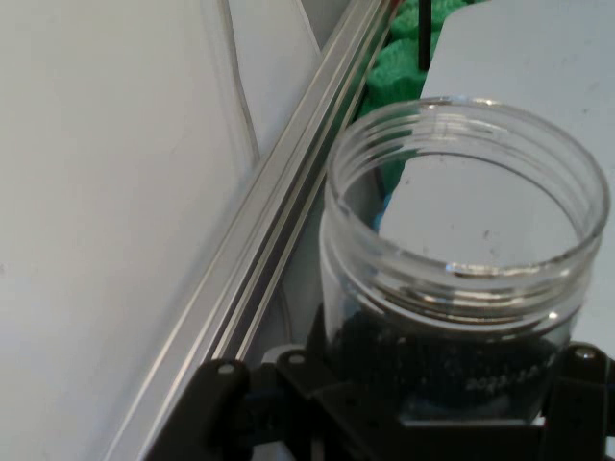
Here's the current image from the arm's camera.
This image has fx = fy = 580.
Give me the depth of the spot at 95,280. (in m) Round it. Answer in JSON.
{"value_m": 0.49}
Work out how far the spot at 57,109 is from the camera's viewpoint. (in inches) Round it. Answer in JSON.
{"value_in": 18}
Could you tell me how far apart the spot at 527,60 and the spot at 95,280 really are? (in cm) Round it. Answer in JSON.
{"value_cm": 47}
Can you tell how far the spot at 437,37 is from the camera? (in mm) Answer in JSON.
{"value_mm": 827}
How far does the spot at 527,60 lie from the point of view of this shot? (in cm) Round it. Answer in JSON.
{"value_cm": 60}
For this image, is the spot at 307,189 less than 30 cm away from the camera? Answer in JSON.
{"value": false}
